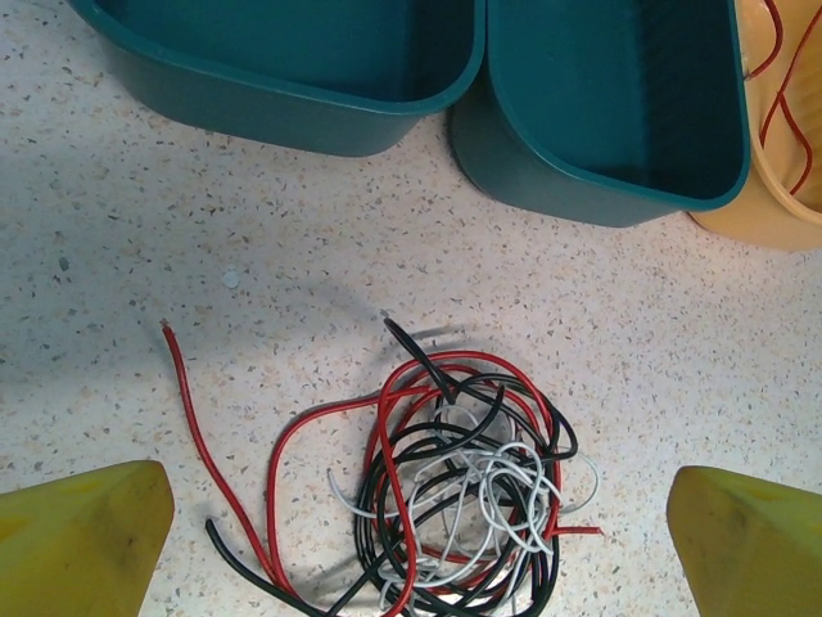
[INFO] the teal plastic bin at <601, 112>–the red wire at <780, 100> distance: 7.7 inches
